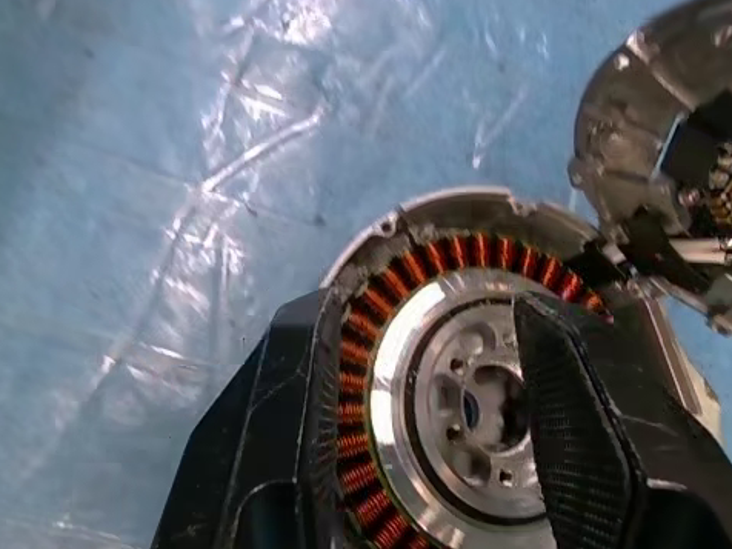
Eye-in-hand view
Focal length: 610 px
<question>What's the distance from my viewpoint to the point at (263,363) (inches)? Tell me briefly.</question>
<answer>I'd say 3.0 inches.</answer>
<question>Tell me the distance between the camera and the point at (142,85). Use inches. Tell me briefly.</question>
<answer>I'd say 6.1 inches.</answer>
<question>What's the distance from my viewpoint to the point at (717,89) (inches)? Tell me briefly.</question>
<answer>Roughly 4.0 inches.</answer>
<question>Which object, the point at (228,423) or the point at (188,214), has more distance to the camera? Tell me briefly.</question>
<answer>the point at (188,214)</answer>
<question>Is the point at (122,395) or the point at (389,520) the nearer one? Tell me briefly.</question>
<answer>The point at (389,520) is closest.</answer>
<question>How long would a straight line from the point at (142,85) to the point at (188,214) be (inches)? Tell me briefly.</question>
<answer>It's about 1.5 inches.</answer>
